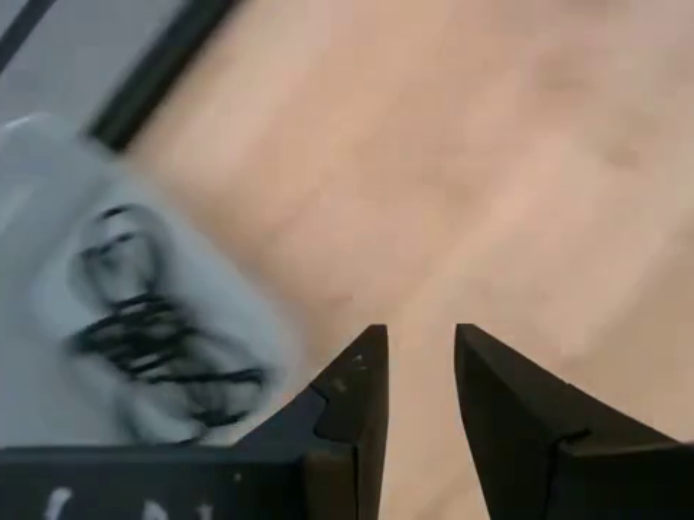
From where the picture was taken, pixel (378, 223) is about 29.1 cm away.
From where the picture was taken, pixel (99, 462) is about 3.6 cm away.
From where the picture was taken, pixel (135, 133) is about 32.7 cm away.
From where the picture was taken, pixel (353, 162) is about 29.6 cm away.
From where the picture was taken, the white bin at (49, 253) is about 31.9 cm away.
